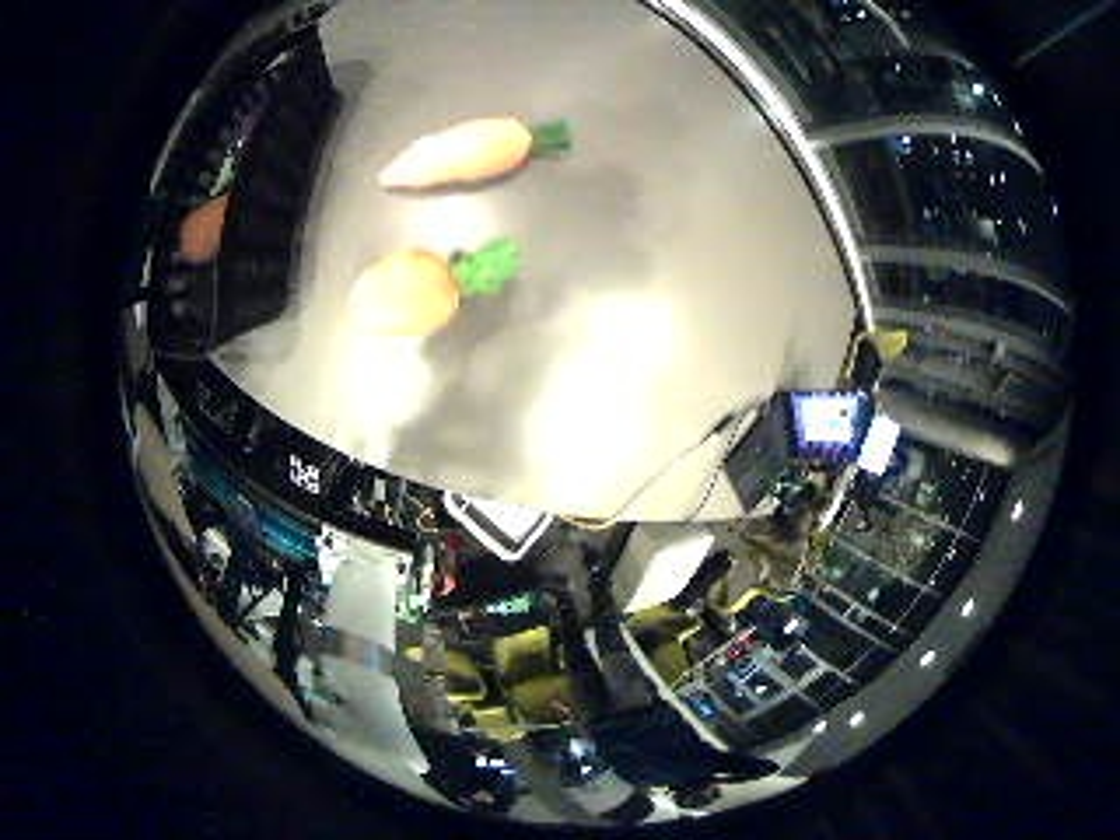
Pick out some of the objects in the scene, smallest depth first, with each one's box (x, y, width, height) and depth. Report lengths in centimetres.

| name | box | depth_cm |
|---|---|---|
| round orange vegetable | [350, 248, 112, 88] | 19.2 |
| round orange vegetable | [378, 116, 192, 73] | 20.6 |
| computer monitor | [724, 396, 70, 118] | 60.2 |
| computer monitor | [444, 494, 109, 66] | 91.6 |

